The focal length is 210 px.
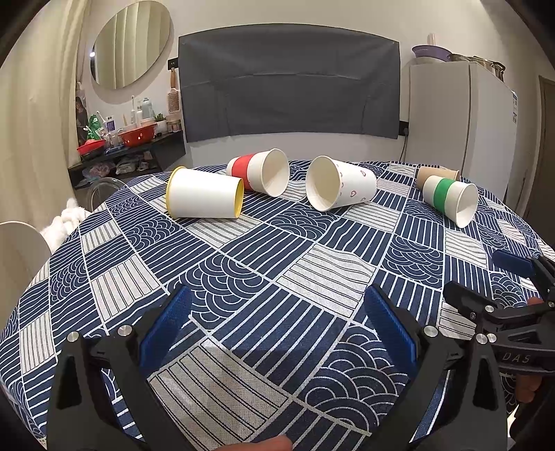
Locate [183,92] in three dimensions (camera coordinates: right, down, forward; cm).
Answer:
(-47.5, -67.8, 85.7)

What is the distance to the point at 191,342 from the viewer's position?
0.432ft

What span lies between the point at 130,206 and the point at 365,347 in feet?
1.39

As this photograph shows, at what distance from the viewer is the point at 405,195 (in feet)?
1.15

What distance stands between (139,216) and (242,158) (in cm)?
20.0

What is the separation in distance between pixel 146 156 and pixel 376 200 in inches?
36.08

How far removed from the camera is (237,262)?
0.21 metres

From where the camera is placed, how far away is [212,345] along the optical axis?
0.13 m

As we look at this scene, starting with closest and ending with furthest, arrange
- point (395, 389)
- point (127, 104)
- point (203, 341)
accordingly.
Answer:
1. point (395, 389)
2. point (203, 341)
3. point (127, 104)

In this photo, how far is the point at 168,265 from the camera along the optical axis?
20.4 cm

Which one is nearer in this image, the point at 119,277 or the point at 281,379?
the point at 281,379

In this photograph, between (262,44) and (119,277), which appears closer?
(119,277)

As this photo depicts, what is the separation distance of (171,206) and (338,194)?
0.692 ft

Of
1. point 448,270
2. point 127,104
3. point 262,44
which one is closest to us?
point 448,270

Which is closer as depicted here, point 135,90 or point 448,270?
point 448,270

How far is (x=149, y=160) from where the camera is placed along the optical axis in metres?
0.79

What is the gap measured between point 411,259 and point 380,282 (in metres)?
0.06

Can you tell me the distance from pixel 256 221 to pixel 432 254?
229 millimetres

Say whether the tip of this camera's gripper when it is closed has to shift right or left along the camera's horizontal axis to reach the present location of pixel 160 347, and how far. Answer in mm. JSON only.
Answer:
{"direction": "left", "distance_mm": 48}

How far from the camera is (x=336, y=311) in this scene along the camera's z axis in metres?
0.16

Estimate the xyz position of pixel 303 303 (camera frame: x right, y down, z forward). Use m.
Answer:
(0.022, 0.063, 0.166)

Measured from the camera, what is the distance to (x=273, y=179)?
346 millimetres

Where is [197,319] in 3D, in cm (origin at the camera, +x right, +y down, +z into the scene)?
(-6.3, 7.4, 15.1)

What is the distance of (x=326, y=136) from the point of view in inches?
40.01

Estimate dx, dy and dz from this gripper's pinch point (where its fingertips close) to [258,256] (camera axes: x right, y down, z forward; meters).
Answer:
(-0.019, -0.004, 0.087)

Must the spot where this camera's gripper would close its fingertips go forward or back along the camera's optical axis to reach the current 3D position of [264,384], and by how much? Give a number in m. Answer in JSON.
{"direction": "back", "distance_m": 0.023}

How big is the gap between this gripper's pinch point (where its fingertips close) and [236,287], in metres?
0.07
